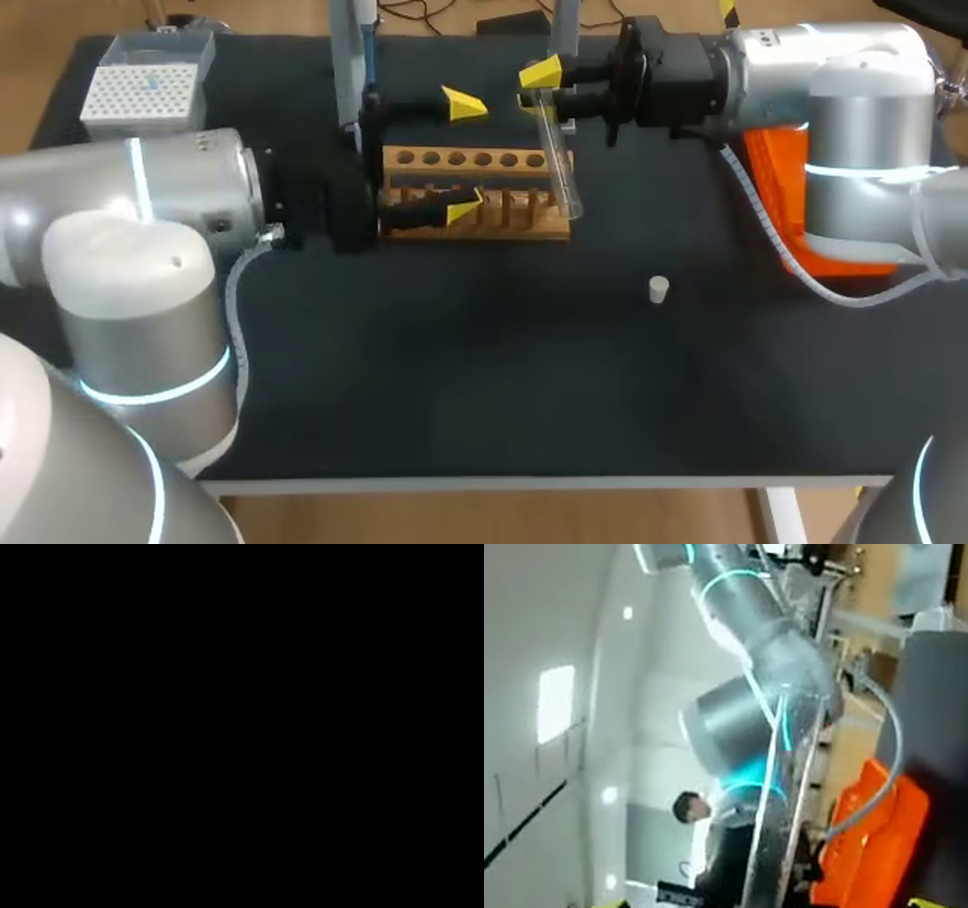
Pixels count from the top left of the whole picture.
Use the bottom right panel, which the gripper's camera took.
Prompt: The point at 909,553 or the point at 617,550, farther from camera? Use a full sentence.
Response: Between the point at 617,550 and the point at 909,553, the one that lies farther from the camera is the point at 617,550.

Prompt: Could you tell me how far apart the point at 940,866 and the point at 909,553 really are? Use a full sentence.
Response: The distance from the point at 940,866 to the point at 909,553 is 247 cm.

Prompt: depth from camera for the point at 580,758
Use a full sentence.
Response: From where the picture was taken, the point at 580,758 is about 388 cm away.

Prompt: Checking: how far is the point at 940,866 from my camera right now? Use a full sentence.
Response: Looking through the camera, the point at 940,866 is about 40 cm away.

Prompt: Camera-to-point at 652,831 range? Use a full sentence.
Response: From the viewpoint of this photo, the point at 652,831 is 596 cm away.

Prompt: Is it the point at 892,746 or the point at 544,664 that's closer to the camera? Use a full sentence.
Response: Measured from the camera, the closer of the point at 892,746 and the point at 544,664 is the point at 892,746.

